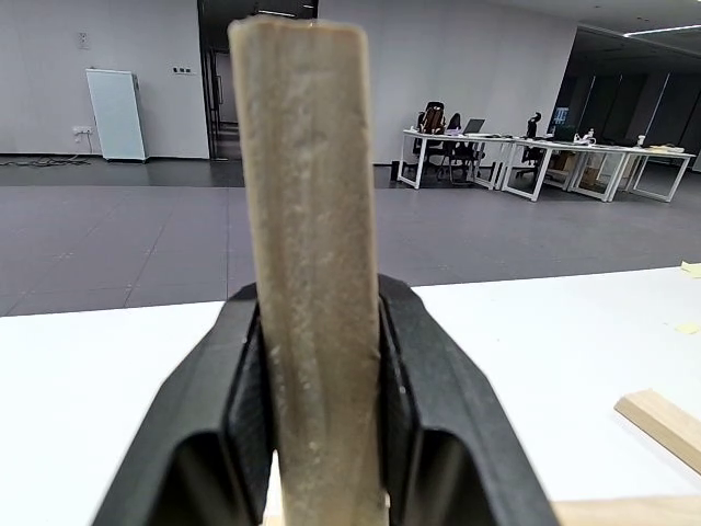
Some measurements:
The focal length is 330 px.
[request] Give the 3D distance separating pixel column 114, row 321 and pixel column 29, row 411.
[reply] Around 5.3 inches.
[request] quick check: pixel column 114, row 321 or pixel column 89, row 454 closer to cam?
[reply] Pixel column 89, row 454.
[request] At what distance from the camera does pixel column 29, row 411 appear?
[reply] Around 10.5 inches.
[request] How far into the scene is pixel column 130, row 386, counting from the camera?
[reply] Around 12.0 inches.
